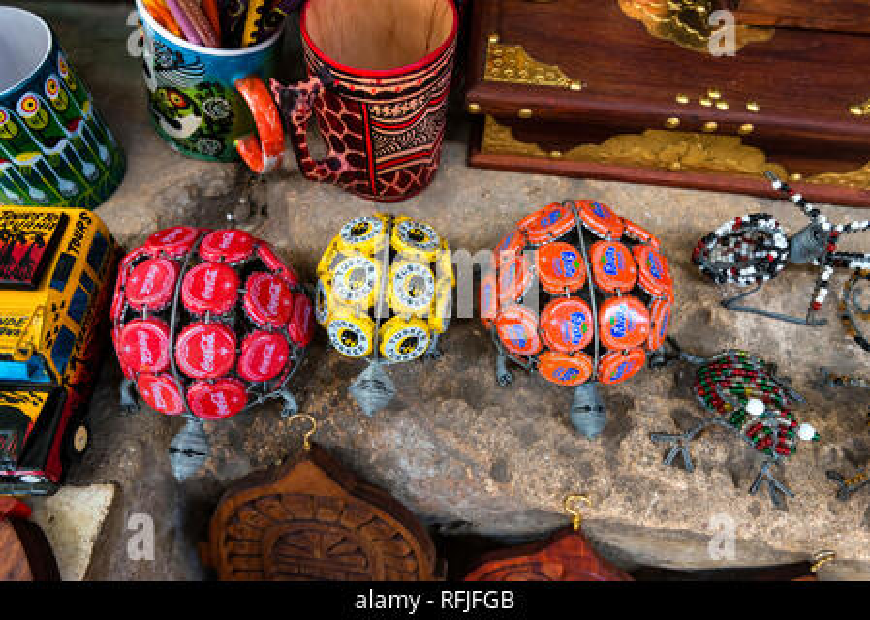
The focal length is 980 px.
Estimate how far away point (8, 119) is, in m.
0.509
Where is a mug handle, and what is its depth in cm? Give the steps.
Position in the image: (299, 126)
Edges: (295, 84), (326, 181)
Size in the image = sqrt((326 - 295)^2 + (181 - 84)^2) = 102 px
Physical size ≈ 5.4 cm
Distance = focal length * physical size / size in the image = 980 * 5.4 / 102 = 51.9 cm
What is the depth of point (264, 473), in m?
0.543
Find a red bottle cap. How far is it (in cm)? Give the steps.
Position in the image: (206, 351)
Edges: (175, 357), (235, 343)
Size in the image = sqrt((235 - 175)^2 + (357 - 343)^2) = 62 px
Physical size ≈ 3.0 cm
Distance = focal length * physical size / size in the image = 980 * 3.0 / 62 = 47.4 cm
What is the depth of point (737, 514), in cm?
53.3
